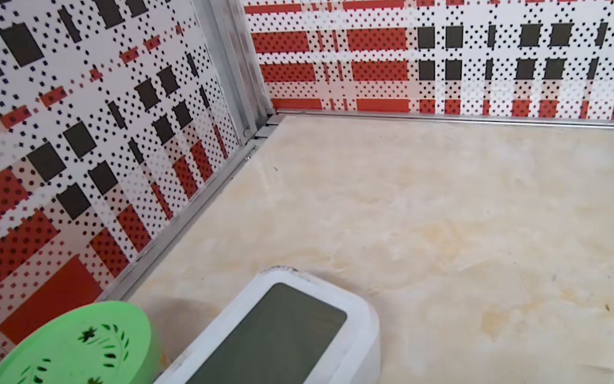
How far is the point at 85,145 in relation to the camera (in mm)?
362

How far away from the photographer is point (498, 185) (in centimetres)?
32.5

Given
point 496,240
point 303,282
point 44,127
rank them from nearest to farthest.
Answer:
point 303,282 → point 496,240 → point 44,127

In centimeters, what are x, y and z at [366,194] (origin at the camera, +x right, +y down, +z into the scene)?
(5.7, 0.3, 35.9)

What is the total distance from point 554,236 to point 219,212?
300mm

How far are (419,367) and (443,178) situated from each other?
7.41 inches

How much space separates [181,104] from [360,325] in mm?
321

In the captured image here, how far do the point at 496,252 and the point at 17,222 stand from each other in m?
0.338

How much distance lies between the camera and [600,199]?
279 mm

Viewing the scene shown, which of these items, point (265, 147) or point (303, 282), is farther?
point (265, 147)

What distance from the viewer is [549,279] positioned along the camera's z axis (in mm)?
232

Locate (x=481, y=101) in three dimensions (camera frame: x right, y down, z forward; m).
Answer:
(0.208, -0.101, 0.442)

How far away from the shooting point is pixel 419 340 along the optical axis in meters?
0.224

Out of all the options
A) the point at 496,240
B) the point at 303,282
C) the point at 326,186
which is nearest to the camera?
the point at 303,282

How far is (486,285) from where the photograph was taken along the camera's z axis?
0.243m

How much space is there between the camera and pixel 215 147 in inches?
18.74

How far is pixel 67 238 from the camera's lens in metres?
0.351

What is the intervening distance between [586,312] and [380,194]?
0.191 meters

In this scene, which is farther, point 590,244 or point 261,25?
point 261,25

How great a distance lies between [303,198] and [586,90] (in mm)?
327

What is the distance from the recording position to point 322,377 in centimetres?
17.6

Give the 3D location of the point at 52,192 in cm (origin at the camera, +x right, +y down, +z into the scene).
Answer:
(-18.3, 0.3, 34.1)
